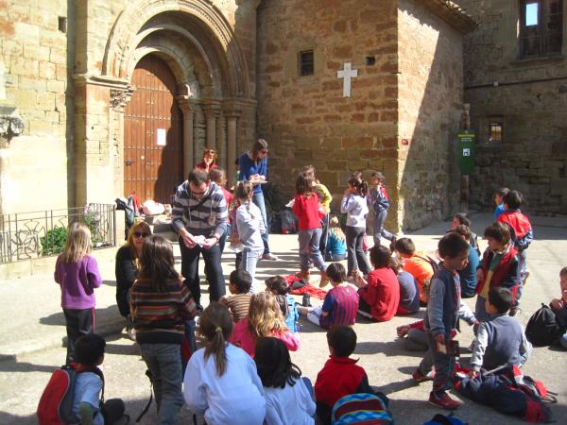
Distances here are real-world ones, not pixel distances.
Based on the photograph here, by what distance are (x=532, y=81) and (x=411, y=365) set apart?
493 inches

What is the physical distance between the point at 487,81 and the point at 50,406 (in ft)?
49.3

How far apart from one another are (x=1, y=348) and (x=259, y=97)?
923cm

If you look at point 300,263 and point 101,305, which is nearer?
point 101,305

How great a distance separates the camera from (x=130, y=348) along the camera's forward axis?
16.5 ft

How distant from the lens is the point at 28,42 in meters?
8.74

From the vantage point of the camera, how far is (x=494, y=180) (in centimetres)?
1584

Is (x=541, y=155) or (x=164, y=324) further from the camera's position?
(x=541, y=155)

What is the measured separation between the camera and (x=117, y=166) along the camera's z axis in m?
10.2

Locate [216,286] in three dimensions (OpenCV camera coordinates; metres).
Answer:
(-0.65, 0.73, 5.50)

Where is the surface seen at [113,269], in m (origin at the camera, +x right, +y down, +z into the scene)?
(-2.34, 0.79, 7.76)

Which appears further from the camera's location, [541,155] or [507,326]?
[541,155]

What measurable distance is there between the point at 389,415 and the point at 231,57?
32.8ft

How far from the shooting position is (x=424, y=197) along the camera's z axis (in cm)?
1231

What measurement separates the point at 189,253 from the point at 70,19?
5.96 meters

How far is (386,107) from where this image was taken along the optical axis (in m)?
11.0

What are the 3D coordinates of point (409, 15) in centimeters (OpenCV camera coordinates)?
(254, -397, 1134)

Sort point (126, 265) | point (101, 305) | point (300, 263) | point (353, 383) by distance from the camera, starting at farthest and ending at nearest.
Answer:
point (300, 263) > point (101, 305) > point (126, 265) > point (353, 383)

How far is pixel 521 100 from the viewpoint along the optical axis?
15180 mm

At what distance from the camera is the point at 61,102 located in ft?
30.5

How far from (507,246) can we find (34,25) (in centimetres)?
773

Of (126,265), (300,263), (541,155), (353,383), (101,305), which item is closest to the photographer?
(353,383)

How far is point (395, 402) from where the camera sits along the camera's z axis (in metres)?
4.00
